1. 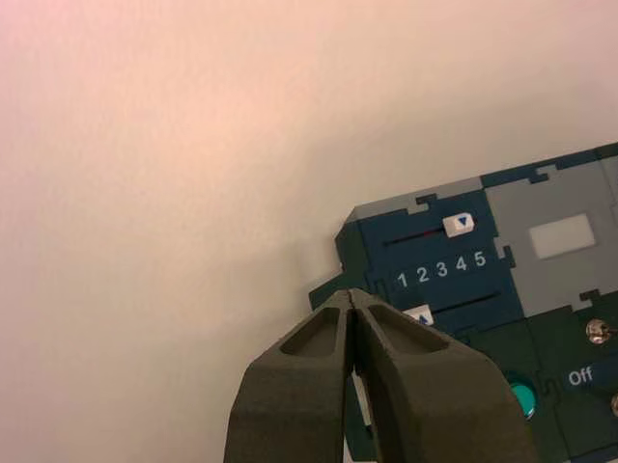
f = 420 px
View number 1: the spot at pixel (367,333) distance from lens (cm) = 10.9
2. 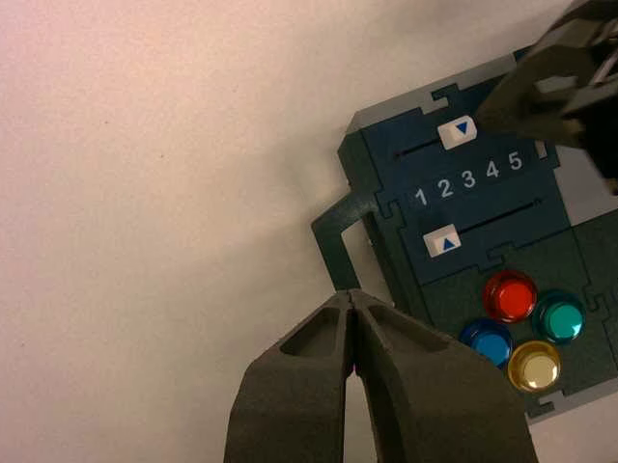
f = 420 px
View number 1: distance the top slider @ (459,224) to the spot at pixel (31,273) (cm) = 36.0
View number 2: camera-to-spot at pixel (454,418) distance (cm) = 6.9
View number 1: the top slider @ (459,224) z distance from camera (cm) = 28.9
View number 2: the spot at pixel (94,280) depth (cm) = 33.7
